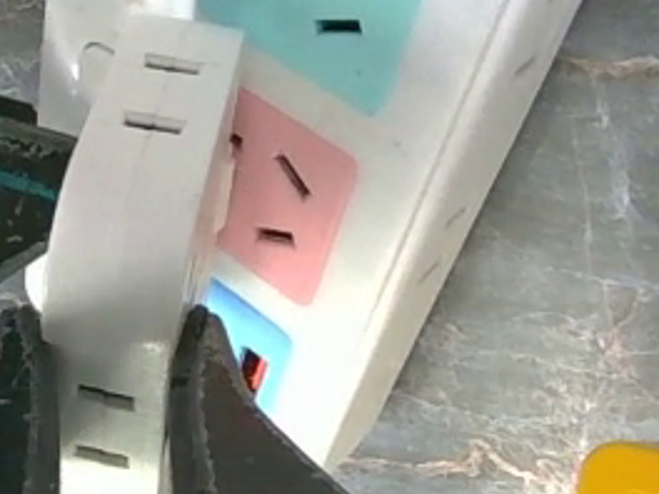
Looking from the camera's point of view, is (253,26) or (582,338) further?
(582,338)

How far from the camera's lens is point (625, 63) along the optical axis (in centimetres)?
16.6

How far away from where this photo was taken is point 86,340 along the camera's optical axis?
129mm

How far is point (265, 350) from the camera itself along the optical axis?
19.4 cm

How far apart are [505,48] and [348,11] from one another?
0.072 feet

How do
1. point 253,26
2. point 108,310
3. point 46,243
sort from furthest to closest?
1. point 46,243
2. point 253,26
3. point 108,310

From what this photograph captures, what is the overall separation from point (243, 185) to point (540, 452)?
0.083 metres

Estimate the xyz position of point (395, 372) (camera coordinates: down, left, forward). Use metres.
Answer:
(0.023, -0.011, 0.206)

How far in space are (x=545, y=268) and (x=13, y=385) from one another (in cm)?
11.0

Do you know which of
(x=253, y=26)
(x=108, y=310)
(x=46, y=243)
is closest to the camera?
(x=108, y=310)

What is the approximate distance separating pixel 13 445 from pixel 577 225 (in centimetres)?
11.6

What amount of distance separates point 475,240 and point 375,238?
3.6 centimetres

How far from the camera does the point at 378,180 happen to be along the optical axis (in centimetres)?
16.2

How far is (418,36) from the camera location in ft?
0.476

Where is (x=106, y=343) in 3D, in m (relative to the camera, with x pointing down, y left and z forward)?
(0.012, 0.027, 0.129)

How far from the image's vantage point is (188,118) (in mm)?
140

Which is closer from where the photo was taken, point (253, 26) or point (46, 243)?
point (253, 26)

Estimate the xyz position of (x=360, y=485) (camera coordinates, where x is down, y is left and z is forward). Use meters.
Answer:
(0.055, -0.006, 0.255)

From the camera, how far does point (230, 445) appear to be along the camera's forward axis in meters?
0.097

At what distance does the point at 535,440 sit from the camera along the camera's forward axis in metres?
0.216

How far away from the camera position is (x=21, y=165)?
0.575ft

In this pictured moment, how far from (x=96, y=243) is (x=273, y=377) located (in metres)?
0.075
